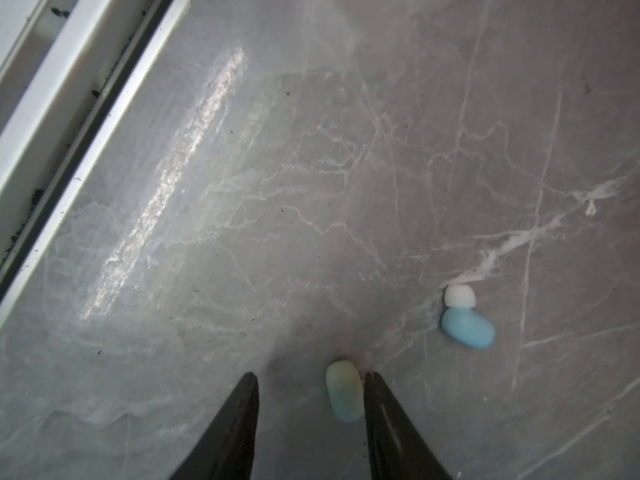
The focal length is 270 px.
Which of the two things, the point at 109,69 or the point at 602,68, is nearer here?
the point at 109,69

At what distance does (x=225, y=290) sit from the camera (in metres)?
0.108

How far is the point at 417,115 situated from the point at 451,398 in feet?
0.403

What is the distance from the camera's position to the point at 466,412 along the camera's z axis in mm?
133

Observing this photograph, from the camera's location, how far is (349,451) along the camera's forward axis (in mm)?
123

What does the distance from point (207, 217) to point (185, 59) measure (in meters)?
0.056

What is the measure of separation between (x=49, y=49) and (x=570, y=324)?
250 mm

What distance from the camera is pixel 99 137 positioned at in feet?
0.319

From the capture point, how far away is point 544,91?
0.126 m

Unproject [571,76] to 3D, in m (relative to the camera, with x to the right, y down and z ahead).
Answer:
(0.118, -0.072, 0.128)

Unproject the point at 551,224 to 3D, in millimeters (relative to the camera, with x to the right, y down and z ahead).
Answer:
(111, -7, 133)

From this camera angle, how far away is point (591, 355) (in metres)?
0.143

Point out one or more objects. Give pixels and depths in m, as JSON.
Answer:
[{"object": "blue earbud", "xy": [468, 329], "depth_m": 0.114}, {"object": "counter", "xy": [193, 158], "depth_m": 0.102}]

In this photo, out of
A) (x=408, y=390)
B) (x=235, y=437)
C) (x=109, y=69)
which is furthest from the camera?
(x=408, y=390)

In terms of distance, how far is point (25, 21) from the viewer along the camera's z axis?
0.090 metres

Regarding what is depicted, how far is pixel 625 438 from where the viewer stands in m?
0.151

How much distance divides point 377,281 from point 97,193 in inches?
4.52

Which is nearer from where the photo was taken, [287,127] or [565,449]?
[287,127]
